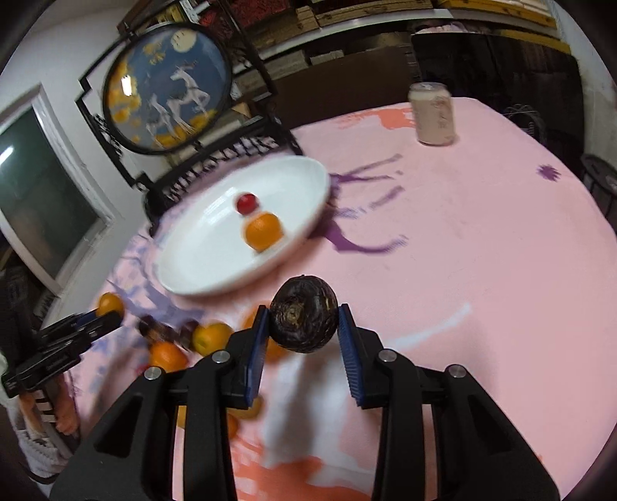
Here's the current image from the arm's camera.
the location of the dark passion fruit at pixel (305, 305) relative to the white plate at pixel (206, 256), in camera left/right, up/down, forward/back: 131 millimeters right, 20 millimeters down and 184 millimeters back
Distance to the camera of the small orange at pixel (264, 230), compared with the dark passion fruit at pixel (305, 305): farther.
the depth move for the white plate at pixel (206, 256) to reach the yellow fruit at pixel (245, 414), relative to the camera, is closer
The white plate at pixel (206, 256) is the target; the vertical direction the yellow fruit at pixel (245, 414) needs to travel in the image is up.
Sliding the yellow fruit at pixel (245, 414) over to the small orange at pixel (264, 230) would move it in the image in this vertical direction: up.
